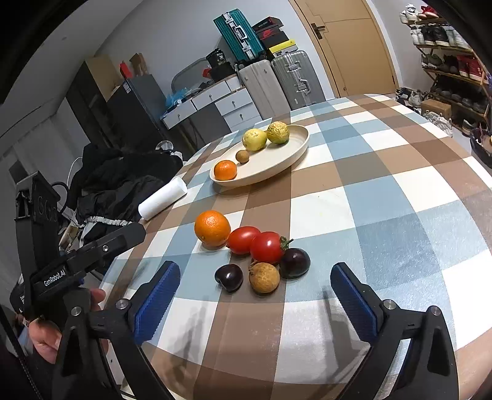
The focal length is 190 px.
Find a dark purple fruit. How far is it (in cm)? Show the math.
Position in the image: (228, 275)
Edges: (220, 266), (240, 286)
Size in pixels = sqrt((240 - 220)^2 + (286 - 266)^2) = 28 px
Real size ≈ 2.6 cm
Depth = focal length * real size / size in pixels = 190 * 2.6 / 28 = 17.6 cm
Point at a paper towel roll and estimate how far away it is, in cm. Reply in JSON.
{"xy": [175, 189], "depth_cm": 41.0}
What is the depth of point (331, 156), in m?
0.273
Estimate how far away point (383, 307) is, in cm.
6.1
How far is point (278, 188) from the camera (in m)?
0.271
